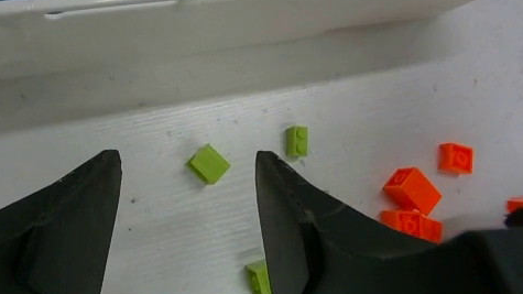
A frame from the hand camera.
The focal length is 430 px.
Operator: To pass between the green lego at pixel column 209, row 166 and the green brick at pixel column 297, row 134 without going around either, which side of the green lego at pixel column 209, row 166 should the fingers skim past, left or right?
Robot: Right
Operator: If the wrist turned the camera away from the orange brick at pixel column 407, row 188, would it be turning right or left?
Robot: Left
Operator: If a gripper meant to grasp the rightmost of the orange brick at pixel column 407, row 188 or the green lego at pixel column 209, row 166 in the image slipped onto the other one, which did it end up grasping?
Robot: The green lego
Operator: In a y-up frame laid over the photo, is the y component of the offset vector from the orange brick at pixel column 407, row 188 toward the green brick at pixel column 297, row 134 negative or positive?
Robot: Positive
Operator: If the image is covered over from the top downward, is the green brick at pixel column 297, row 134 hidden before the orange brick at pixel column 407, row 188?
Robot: Yes
